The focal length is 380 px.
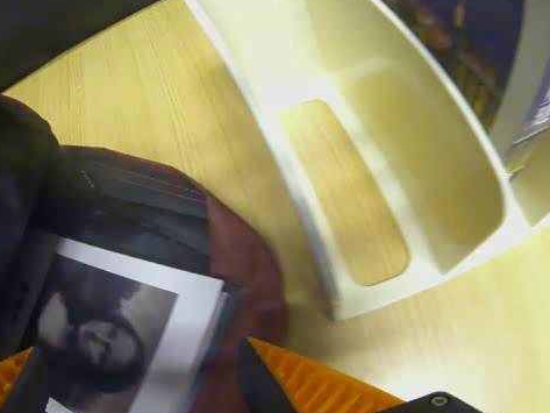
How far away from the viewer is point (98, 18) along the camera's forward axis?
44.1 cm

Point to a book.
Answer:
[122,351]

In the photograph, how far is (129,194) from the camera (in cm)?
25.7

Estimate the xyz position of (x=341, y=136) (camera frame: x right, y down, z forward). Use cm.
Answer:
(6.0, -6.5, 31.8)

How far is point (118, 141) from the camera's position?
37.1 cm

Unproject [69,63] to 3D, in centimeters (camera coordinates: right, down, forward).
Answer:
(-29.0, -25.0, 46.5)

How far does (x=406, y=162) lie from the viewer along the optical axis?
27.7cm

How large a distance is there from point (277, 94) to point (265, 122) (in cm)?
18.2

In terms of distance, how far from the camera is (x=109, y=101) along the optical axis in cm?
40.4

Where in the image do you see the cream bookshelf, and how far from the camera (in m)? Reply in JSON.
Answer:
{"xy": [343, 119], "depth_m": 0.323}

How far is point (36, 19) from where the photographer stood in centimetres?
38.3

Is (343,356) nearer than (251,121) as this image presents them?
Yes

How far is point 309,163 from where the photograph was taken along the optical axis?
31.5cm

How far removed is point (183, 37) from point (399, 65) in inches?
13.15

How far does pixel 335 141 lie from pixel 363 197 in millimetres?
58

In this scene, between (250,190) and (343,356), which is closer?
(343,356)

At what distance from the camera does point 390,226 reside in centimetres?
28.8

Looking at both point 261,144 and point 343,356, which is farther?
point 261,144
